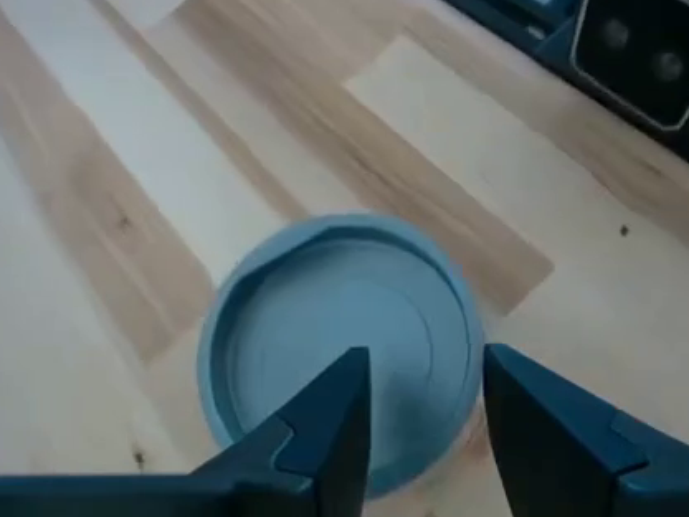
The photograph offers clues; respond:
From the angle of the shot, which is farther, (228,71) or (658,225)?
(228,71)

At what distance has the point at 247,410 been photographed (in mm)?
108

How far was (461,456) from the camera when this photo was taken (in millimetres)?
141

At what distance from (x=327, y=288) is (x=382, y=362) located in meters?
0.019

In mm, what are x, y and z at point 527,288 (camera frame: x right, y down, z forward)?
(53, 9, 152)

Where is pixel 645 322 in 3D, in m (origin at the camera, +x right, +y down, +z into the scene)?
(0.082, 0.017, 0.140)

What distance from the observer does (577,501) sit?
2.55 inches

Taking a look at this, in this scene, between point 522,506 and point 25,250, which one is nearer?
point 522,506

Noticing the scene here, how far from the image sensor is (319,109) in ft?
0.633

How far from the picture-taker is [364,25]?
20.0cm

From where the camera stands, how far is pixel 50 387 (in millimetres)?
185

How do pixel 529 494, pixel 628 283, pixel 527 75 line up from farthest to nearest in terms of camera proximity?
pixel 527 75 > pixel 628 283 > pixel 529 494

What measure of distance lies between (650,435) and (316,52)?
177mm

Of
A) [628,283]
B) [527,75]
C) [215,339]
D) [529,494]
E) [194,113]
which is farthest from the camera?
[194,113]

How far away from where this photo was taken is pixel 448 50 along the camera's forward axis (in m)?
0.187

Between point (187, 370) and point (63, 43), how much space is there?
16.4 centimetres

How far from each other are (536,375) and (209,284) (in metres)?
0.122

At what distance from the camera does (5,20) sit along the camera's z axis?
259mm

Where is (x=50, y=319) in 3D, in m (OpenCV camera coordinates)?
(-0.104, 0.022, 0.195)

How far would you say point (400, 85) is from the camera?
187 millimetres

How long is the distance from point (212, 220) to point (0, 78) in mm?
138

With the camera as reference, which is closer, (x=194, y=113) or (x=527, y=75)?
(x=527, y=75)

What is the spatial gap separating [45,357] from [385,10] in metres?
0.174
